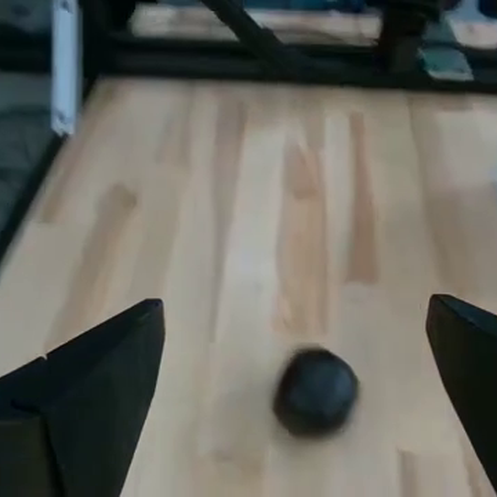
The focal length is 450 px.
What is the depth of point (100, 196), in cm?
43.1
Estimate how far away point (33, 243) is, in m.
0.395
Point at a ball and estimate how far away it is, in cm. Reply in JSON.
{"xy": [315, 391], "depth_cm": 27.2}
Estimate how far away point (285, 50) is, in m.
0.521
